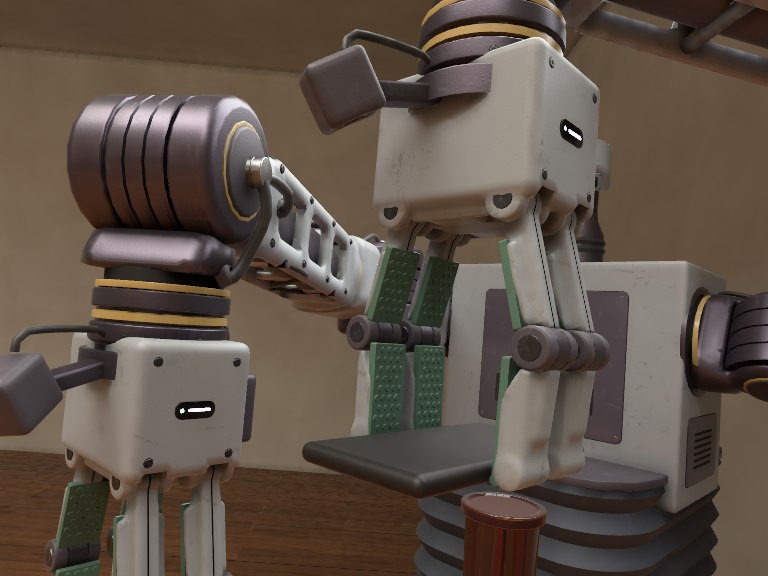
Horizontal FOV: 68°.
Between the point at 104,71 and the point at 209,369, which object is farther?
the point at 104,71

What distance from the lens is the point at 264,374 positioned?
167.53 inches

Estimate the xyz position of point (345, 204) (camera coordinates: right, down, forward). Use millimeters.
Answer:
(-293, -635, 4349)

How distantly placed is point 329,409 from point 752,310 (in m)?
3.80

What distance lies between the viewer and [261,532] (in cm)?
298.6

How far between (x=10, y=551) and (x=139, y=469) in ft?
9.78

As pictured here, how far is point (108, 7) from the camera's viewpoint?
3.65m

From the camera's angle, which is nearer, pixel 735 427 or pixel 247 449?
pixel 735 427

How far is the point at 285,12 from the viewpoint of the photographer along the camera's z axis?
3537 millimetres

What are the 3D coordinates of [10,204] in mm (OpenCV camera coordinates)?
(-2792, -624, 4279)

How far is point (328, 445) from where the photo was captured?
0.691 ft

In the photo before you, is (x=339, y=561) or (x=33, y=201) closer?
(x=339, y=561)

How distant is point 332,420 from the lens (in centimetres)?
424.9

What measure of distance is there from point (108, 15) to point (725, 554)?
4.35 metres

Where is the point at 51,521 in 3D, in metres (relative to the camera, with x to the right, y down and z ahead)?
(-1.690, 1.187, 2.909)

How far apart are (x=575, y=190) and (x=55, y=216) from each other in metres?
4.81

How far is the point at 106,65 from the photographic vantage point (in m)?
4.36

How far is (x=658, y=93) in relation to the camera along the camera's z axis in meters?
2.48

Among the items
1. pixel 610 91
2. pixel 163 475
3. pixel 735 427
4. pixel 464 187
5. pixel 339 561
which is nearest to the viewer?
pixel 464 187

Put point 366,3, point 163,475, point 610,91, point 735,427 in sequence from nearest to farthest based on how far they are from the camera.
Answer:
point 163,475 → point 735,427 → point 610,91 → point 366,3

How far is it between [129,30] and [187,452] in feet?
14.56

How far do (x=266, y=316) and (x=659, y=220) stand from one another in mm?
2820

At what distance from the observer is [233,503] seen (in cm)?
340.3
